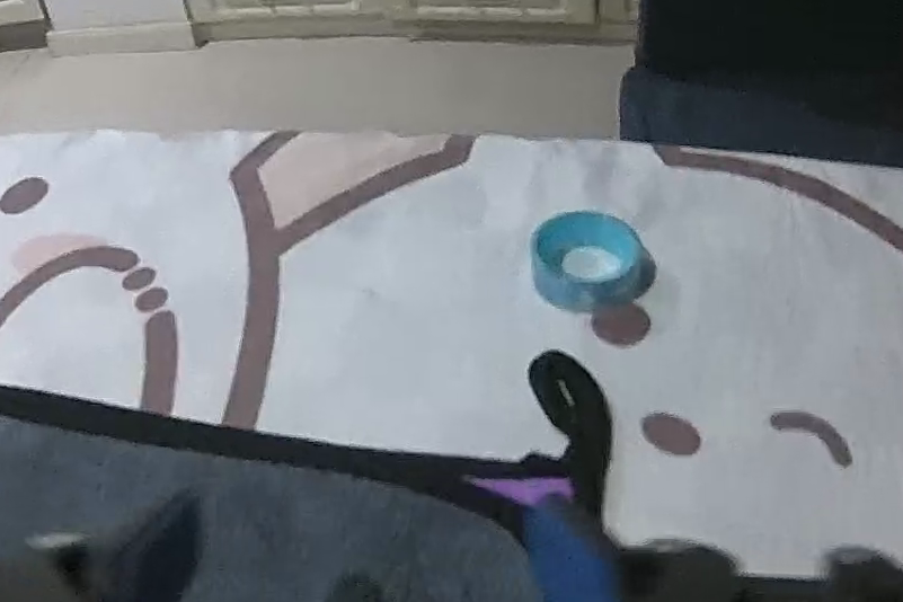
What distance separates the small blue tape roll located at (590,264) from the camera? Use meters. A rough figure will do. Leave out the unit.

0.27

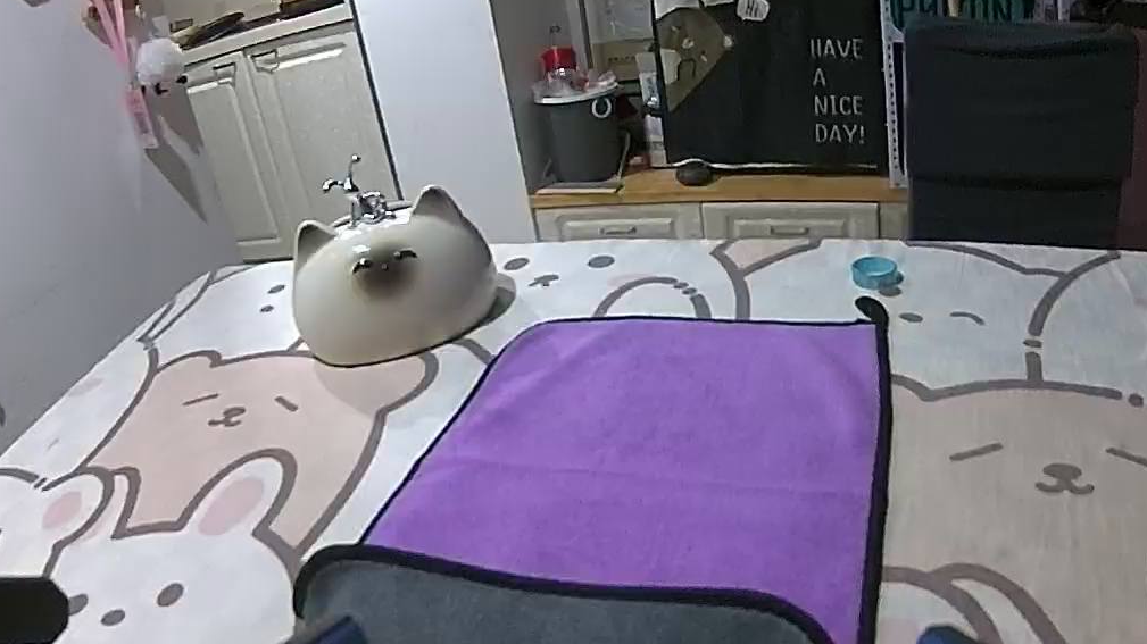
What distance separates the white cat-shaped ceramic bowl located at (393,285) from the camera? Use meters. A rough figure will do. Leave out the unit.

0.64

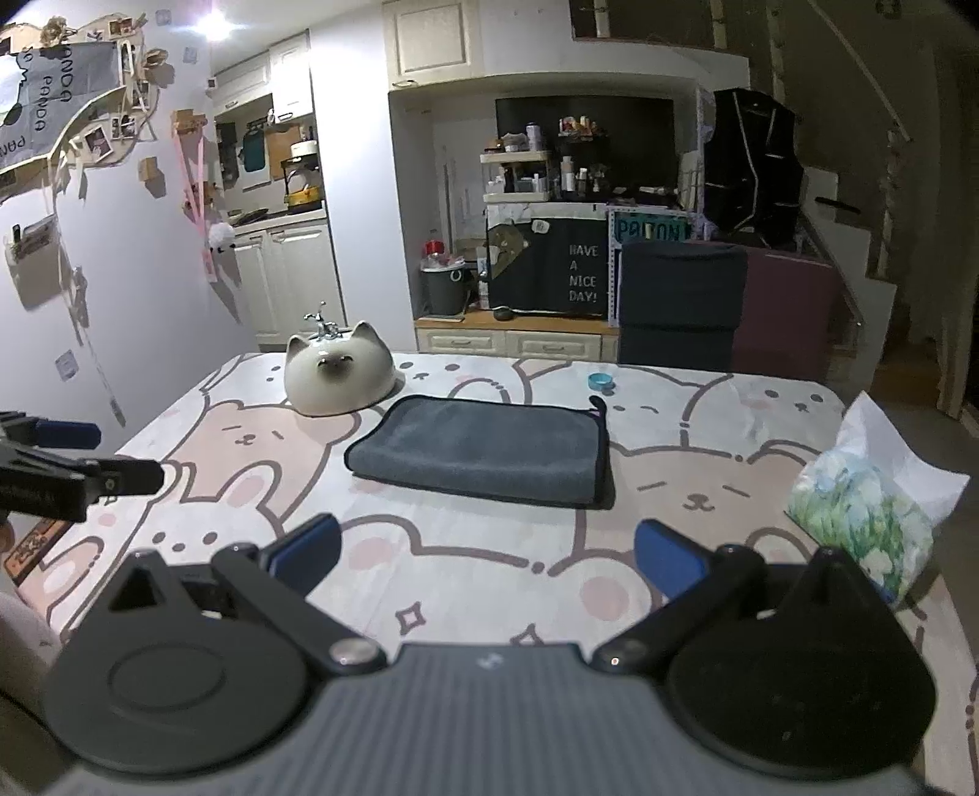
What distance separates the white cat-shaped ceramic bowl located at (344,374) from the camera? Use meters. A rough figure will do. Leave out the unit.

0.64

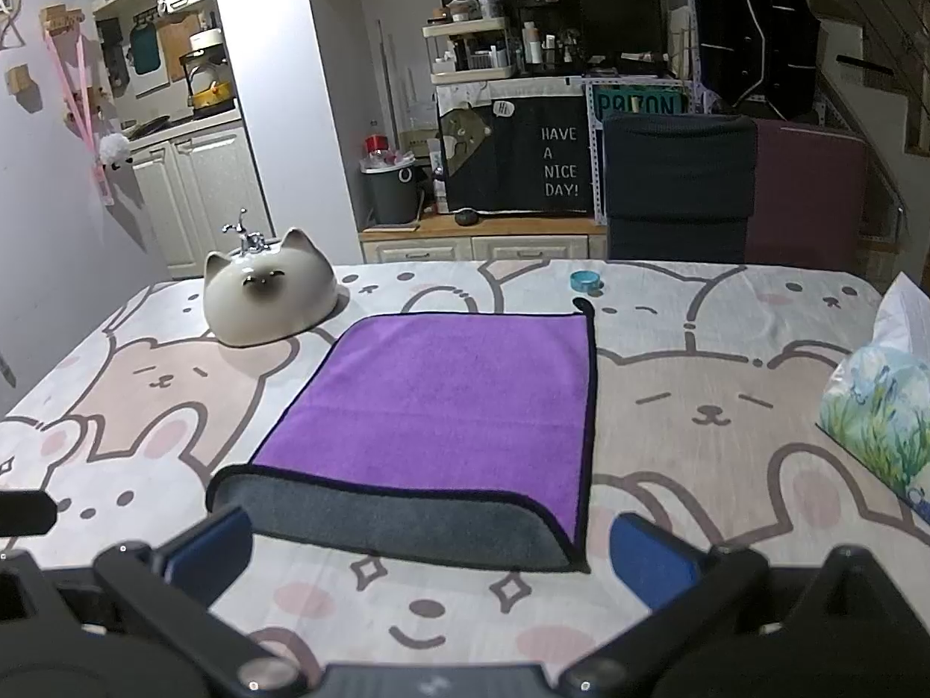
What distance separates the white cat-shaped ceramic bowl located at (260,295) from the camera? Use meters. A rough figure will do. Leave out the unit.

0.64

